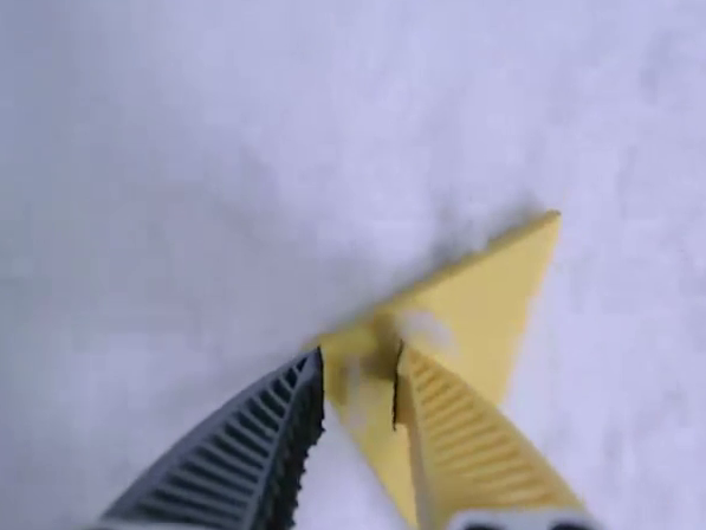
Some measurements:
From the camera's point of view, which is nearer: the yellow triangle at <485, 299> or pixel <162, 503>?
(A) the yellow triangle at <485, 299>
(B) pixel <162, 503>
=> B
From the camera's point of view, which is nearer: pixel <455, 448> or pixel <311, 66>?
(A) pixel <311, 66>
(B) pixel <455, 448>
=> B
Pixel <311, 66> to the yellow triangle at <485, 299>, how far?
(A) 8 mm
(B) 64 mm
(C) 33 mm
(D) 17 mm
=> B
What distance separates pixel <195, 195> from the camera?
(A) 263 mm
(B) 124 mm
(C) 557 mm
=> B
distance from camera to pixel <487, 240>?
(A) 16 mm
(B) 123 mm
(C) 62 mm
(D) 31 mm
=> B
